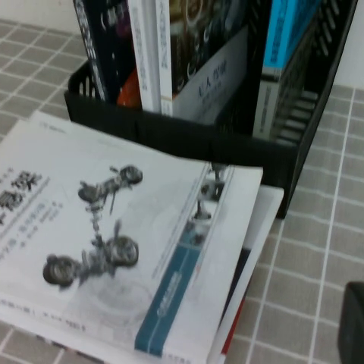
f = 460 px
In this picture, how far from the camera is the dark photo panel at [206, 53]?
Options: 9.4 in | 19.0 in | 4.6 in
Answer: 19.0 in
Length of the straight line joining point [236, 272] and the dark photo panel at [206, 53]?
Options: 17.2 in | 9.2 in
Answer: 9.2 in
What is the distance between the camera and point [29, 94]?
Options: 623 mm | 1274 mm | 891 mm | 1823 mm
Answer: 623 mm
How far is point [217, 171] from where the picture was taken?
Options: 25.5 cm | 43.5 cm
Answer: 43.5 cm
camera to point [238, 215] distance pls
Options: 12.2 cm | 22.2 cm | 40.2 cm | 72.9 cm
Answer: 40.2 cm
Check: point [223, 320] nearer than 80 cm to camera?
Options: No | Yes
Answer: Yes
